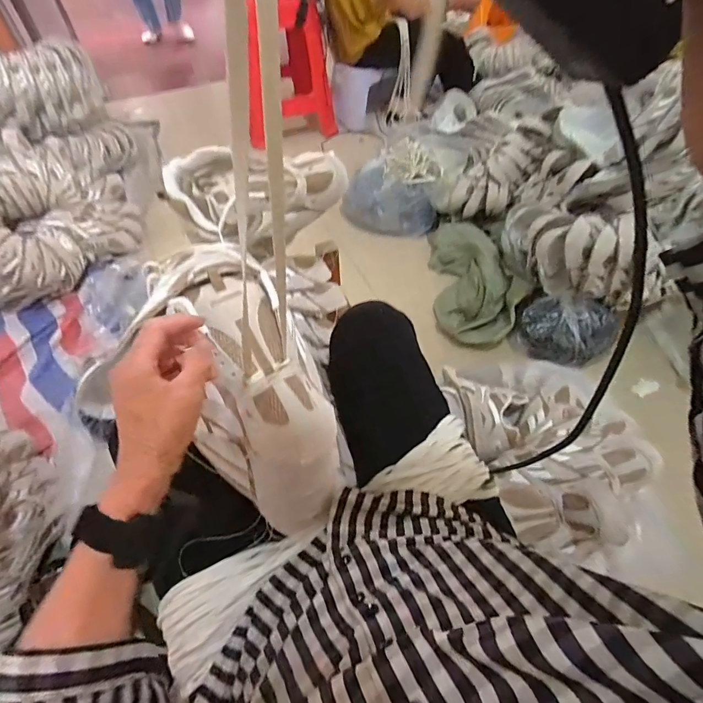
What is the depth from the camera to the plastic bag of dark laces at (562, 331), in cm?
107.0
